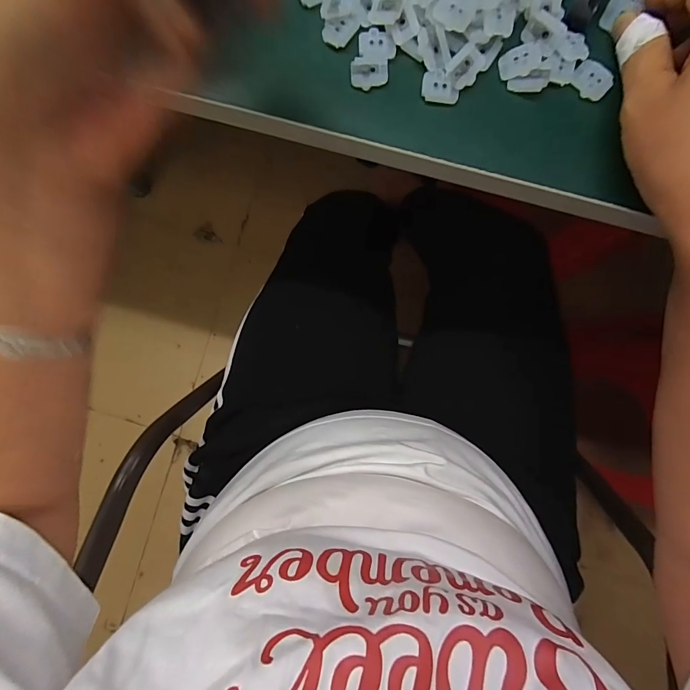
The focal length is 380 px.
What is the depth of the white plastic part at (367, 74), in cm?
22.6
